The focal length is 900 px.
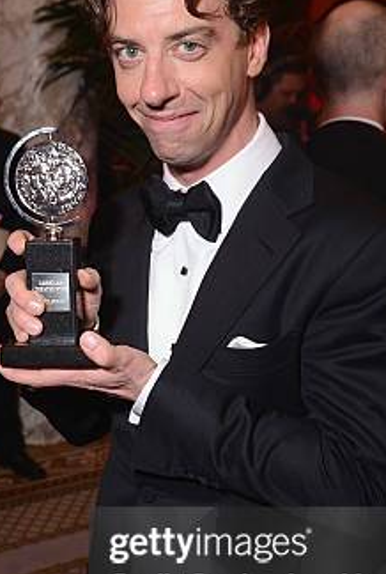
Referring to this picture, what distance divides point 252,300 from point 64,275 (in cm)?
31

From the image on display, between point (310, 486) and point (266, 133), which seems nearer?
point (310, 486)

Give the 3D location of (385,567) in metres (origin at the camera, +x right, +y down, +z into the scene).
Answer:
(0.47, 0.69, 2.18)

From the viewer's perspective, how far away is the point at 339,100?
2.58 meters

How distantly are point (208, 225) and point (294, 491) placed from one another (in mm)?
480

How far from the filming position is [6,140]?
477 centimetres

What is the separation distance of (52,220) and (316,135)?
1.15 meters

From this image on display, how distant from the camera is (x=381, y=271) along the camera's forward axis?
4.60 feet

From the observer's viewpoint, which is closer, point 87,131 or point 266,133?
point 266,133

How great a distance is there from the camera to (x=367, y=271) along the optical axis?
1.40 metres

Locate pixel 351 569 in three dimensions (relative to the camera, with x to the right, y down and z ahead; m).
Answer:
(0.29, 0.52, 1.63)

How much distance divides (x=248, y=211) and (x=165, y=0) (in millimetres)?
352

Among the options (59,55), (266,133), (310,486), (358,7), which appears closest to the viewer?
(310,486)

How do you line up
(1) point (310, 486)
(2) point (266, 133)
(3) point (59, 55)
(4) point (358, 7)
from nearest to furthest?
1. (1) point (310, 486)
2. (2) point (266, 133)
3. (4) point (358, 7)
4. (3) point (59, 55)

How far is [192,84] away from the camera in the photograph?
1.48 m

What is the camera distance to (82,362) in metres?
1.37

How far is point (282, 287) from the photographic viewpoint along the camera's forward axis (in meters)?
1.45

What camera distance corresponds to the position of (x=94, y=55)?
5143 mm

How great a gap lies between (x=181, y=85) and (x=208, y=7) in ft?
0.42

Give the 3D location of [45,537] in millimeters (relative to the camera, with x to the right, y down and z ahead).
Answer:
(-690, 1167, 4112)

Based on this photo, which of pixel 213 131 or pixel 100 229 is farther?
pixel 100 229

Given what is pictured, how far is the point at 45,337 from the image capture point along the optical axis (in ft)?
4.61

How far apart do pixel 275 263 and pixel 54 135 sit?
0.53m
